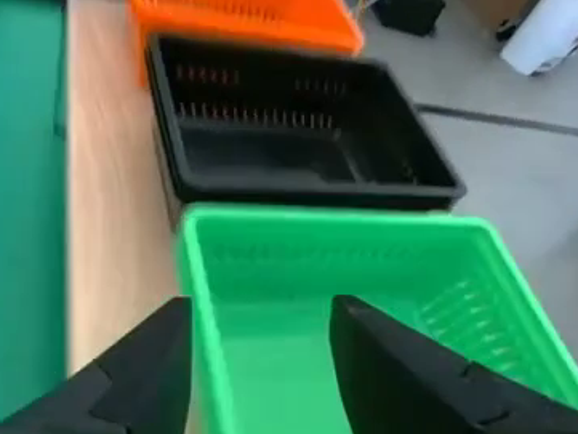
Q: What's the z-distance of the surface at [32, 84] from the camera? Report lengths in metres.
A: 0.50 m
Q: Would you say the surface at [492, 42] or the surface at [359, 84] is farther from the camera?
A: the surface at [492, 42]
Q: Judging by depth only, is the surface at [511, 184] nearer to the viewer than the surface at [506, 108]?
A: yep
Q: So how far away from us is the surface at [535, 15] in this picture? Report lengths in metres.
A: 2.91 m
